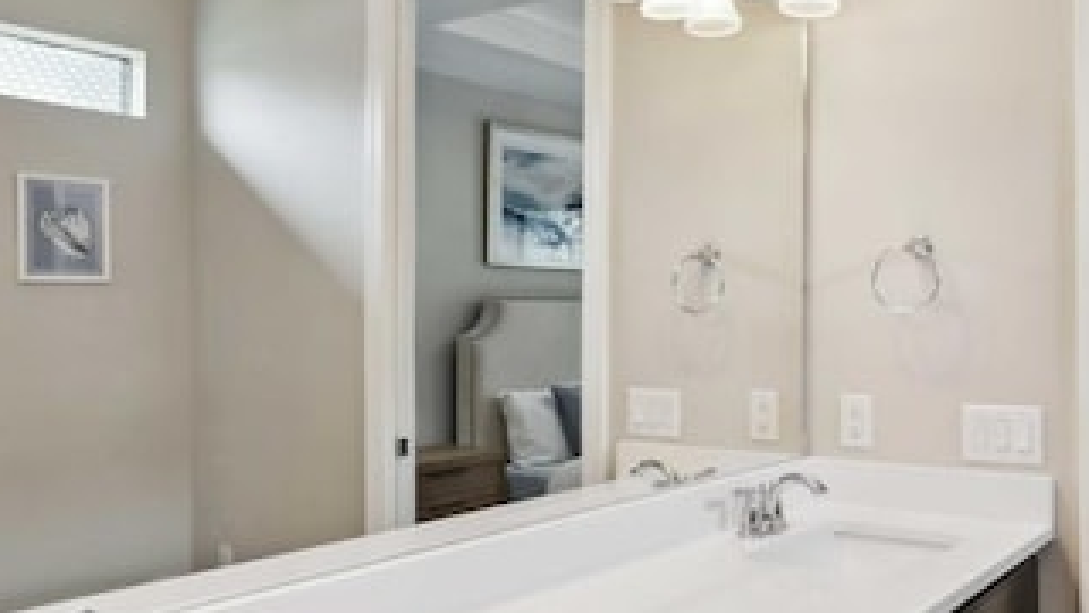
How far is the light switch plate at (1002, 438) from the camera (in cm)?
210.7
